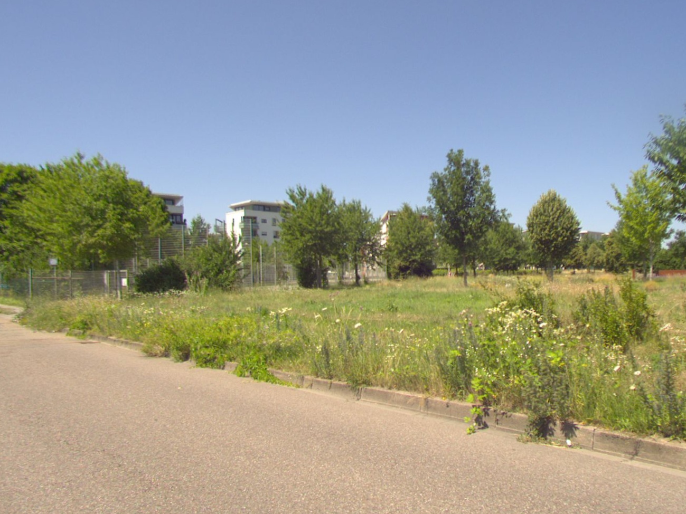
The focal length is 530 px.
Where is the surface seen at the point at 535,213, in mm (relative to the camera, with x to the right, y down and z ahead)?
(16535, -3618, 43753)

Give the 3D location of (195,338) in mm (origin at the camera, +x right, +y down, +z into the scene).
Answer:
(-2890, 1575, 10769)

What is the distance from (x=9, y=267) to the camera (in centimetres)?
4900

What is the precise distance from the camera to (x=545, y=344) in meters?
4.78

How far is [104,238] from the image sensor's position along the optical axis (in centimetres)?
2649

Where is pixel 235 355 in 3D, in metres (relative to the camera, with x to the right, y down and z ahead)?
(-1.83, 1.66, 9.27)

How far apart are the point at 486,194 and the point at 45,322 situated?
25.9 metres

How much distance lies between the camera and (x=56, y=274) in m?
31.9

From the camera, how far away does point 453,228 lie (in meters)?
34.4

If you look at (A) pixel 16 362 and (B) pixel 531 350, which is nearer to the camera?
(B) pixel 531 350

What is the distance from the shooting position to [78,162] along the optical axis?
35.3 metres

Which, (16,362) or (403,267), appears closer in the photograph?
(16,362)

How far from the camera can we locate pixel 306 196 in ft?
150

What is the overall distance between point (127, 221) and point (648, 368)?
89.1ft

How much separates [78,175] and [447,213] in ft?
76.2

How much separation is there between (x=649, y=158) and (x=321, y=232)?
1308 inches

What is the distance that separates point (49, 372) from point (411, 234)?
5148 centimetres

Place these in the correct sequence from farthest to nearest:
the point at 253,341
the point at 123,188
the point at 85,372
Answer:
the point at 123,188, the point at 85,372, the point at 253,341

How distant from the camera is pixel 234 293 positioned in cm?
3242

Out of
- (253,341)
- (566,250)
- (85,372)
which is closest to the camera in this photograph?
(253,341)

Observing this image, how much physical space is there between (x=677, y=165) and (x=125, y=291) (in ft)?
92.6

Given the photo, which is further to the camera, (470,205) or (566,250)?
(566,250)

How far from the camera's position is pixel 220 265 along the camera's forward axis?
33.0m
